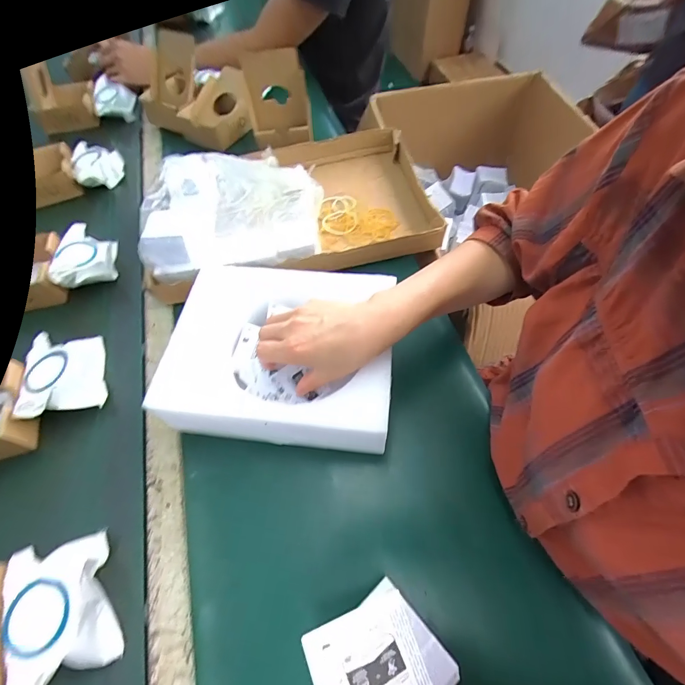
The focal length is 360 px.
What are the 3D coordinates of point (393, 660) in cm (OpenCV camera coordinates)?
(3.1, 19.5, 22.1)

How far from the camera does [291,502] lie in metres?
0.390

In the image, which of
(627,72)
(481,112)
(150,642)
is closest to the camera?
(150,642)

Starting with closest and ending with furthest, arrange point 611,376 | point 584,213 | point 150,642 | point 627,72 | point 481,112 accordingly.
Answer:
point 611,376 < point 584,213 < point 150,642 < point 481,112 < point 627,72

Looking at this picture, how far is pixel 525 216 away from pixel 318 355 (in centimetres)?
23.3

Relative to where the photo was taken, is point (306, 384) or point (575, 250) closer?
point (575, 250)

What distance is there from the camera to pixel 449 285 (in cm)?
35.2

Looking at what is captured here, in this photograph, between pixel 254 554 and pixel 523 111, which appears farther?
pixel 523 111

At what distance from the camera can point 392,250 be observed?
49.4 cm

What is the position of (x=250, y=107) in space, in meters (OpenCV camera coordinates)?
(-0.153, -0.390, 0.599)

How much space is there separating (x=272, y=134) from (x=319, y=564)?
2.066ft

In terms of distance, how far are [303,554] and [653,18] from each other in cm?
135.4

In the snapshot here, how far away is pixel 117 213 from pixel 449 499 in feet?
2.197

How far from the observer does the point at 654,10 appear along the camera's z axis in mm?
855

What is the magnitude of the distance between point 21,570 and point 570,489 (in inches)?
17.66

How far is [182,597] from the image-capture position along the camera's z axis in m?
0.331

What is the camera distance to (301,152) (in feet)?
2.013

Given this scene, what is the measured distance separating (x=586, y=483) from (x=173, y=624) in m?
0.356

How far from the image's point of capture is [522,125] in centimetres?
107.1

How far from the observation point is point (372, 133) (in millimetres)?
587

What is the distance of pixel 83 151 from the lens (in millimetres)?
644

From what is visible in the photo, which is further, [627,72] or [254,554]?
[627,72]

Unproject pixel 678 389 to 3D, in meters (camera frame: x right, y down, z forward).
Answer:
(0.176, 0.024, 0.189)
